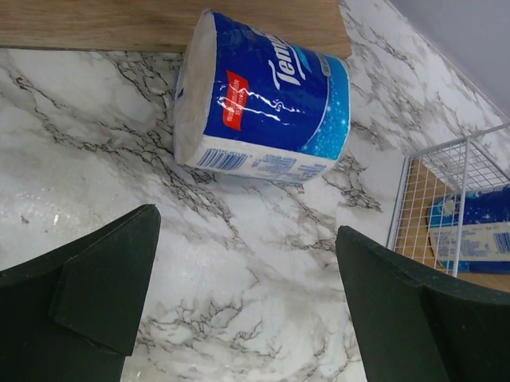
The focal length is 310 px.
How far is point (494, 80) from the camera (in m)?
0.58
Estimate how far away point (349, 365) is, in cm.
31.8
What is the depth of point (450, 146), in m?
0.38
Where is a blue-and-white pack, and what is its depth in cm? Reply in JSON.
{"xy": [260, 111], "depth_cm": 19.5}
